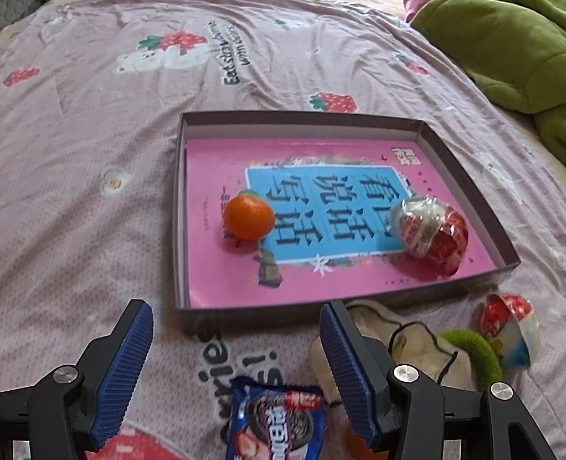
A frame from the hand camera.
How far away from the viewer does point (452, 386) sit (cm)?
14.8cm
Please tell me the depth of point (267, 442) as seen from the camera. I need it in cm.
16.0cm
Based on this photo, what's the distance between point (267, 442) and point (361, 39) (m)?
0.706m
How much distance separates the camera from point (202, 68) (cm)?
44.8cm
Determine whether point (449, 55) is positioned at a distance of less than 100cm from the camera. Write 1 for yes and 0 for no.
1
